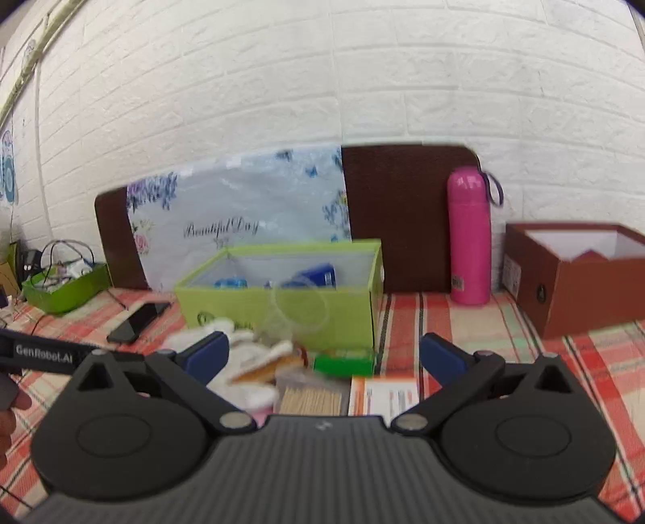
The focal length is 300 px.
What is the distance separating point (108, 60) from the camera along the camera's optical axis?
0.46 meters

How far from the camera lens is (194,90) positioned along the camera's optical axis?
1.518ft

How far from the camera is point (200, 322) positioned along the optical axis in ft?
1.31

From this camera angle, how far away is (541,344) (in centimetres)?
29.2

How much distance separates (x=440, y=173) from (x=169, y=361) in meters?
0.43

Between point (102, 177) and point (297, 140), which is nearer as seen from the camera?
point (297, 140)

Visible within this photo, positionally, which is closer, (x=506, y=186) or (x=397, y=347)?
(x=397, y=347)

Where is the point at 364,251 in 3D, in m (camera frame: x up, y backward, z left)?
(0.018, -0.461, -0.061)

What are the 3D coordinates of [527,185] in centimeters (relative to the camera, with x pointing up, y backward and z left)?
(12.8, -40.2, -33.6)

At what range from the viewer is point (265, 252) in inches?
19.89

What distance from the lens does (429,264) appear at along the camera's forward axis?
0.46 m

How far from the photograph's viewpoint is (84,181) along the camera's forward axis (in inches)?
23.53

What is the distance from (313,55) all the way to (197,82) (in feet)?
0.75

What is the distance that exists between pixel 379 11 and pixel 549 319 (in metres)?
0.51

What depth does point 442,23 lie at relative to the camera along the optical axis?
0.34m

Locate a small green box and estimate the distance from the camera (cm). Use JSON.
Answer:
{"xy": [343, 362], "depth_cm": 29.7}

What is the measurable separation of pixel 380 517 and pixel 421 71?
1.653 ft

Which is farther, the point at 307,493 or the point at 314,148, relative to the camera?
the point at 314,148
